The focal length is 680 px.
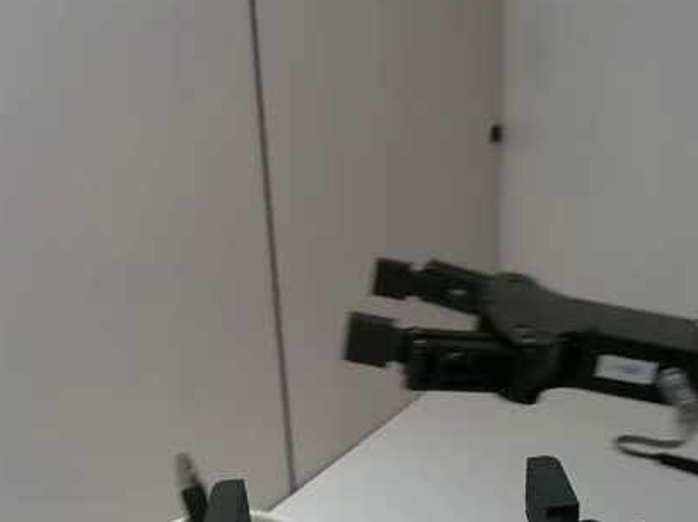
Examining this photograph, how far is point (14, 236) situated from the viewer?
329 millimetres

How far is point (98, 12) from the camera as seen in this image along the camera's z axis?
355 millimetres

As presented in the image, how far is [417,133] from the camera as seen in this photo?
0.631m

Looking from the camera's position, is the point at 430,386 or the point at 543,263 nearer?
the point at 430,386

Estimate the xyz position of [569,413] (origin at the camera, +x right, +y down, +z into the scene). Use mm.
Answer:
(214, 149, 648)

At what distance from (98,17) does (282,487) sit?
0.351m

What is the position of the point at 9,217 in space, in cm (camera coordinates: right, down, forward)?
(-16.4, -2.1, 32.6)

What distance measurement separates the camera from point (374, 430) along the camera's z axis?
621mm

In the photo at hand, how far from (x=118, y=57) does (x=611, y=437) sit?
510 millimetres

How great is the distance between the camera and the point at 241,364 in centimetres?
46.9

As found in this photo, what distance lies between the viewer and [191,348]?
0.430 metres

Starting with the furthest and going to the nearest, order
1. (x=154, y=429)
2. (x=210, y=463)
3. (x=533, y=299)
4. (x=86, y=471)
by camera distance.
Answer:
1. (x=210, y=463)
2. (x=154, y=429)
3. (x=86, y=471)
4. (x=533, y=299)

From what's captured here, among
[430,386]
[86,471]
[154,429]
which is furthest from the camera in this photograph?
[154,429]

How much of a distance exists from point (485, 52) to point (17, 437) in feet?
1.912

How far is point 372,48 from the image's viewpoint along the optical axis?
21.86 inches

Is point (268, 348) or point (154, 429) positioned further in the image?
point (268, 348)

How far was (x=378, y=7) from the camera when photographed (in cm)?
55.4

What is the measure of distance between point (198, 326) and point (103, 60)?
0.555 ft

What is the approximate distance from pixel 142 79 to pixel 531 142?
0.492 metres

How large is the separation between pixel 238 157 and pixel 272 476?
9.38 inches

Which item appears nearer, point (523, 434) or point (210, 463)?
point (210, 463)

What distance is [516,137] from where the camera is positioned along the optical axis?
76.1cm

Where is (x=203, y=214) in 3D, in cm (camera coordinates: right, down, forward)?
(-9.2, -3.0, 42.9)
